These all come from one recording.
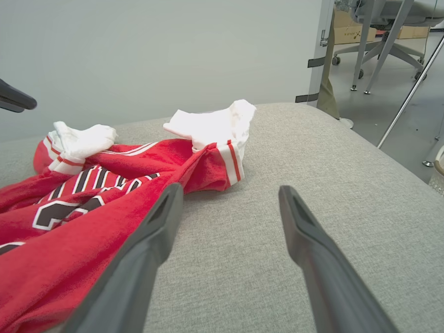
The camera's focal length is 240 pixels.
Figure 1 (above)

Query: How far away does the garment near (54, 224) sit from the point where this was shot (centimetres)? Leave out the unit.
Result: 19.7
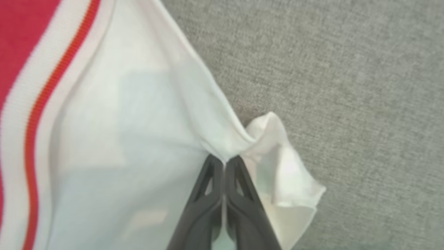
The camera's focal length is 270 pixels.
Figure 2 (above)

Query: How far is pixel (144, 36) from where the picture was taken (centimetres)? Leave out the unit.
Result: 9.0
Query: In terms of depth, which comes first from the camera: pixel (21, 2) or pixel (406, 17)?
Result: pixel (21, 2)
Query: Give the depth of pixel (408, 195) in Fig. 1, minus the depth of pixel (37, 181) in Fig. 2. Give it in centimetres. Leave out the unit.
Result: 17.2
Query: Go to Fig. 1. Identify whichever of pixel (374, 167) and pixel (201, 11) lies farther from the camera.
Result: pixel (201, 11)
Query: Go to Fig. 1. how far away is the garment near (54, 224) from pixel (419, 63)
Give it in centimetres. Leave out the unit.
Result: 215.3
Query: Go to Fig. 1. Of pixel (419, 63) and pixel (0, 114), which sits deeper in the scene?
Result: pixel (419, 63)
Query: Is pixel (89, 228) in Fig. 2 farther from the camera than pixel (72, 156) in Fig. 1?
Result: No
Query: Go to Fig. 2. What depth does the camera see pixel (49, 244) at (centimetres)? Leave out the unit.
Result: 8.9
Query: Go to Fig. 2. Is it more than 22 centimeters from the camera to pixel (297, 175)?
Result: No
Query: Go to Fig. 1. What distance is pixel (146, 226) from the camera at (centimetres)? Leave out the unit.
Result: 8.2
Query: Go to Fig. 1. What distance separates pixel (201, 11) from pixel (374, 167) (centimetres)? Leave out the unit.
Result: 47.4
